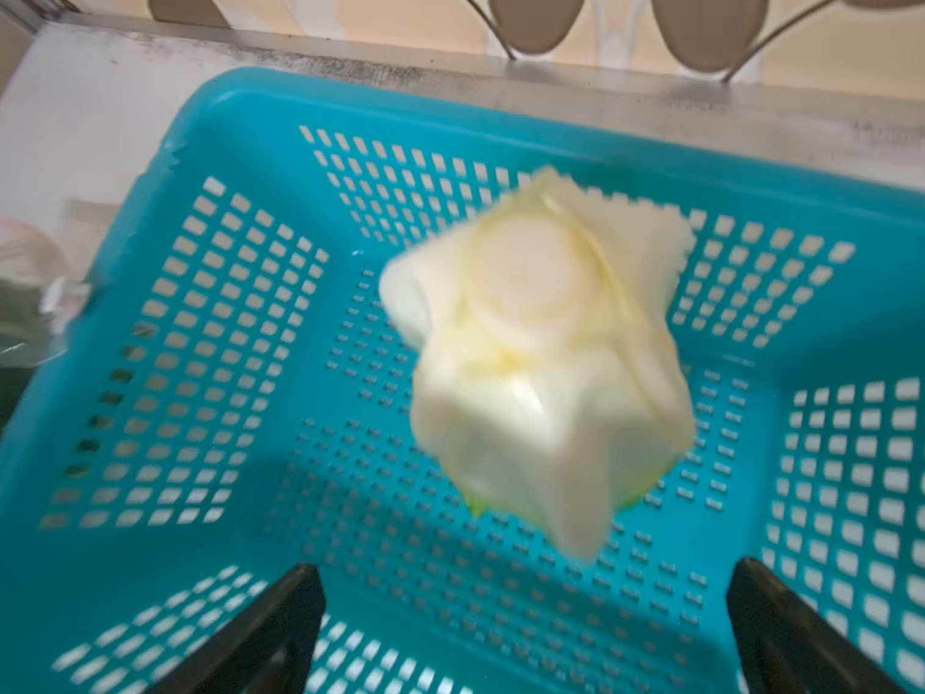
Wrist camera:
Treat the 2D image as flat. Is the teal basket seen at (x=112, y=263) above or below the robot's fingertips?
above
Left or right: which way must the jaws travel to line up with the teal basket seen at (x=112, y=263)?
left
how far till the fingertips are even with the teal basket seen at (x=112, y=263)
around 0.119 meters
